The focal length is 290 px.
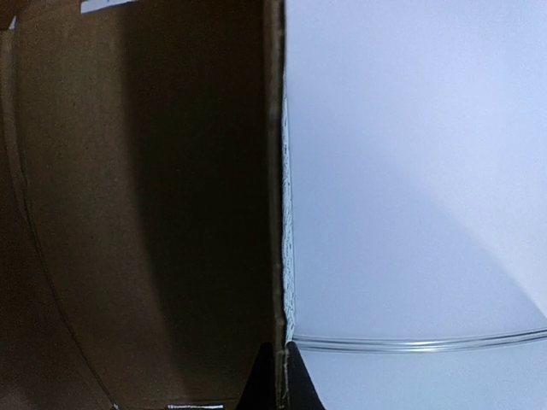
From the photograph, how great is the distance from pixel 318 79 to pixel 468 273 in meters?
0.600

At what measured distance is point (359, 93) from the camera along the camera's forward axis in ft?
1.779

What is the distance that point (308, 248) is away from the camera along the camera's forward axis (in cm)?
68.7

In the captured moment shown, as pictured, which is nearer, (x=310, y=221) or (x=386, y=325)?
(x=310, y=221)

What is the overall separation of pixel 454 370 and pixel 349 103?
0.752 meters

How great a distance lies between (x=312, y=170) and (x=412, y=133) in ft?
0.750

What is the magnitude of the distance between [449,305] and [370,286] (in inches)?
9.70

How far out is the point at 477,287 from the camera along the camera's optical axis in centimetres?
62.8

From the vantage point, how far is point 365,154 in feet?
1.911

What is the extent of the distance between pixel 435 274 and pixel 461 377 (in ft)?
1.046

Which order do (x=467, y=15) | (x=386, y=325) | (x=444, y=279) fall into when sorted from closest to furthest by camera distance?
1. (x=467, y=15)
2. (x=444, y=279)
3. (x=386, y=325)

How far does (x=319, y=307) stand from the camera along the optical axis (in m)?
0.744

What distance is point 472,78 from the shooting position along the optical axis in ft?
1.550

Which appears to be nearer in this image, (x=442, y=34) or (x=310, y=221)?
(x=442, y=34)

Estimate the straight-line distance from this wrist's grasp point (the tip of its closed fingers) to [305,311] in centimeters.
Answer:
71.3

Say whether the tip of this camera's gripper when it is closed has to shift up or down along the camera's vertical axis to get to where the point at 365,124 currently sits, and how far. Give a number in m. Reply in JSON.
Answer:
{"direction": "up", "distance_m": 0.214}

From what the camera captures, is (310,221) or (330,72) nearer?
(330,72)

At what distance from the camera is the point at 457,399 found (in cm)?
52.0

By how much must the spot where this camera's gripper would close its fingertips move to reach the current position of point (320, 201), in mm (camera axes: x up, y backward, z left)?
(58, -547, -99)

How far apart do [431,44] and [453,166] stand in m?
0.263

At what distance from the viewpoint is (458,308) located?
66.1cm

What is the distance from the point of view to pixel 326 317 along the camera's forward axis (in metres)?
0.752

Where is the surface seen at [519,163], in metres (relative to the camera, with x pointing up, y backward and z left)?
(0.092, -0.502, -0.562)

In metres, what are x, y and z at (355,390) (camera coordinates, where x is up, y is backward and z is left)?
(-0.474, -0.614, -0.203)

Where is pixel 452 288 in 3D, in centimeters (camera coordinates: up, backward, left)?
(-22.2, -64.4, -46.5)

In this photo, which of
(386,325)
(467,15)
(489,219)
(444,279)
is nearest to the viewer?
(467,15)
